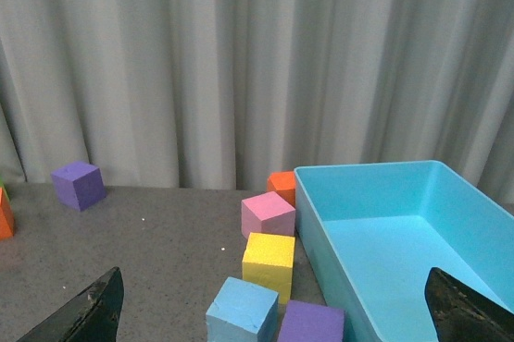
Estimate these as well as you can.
The gap between the jaw tips and the blue block at 241,317 is about 28.9 cm.
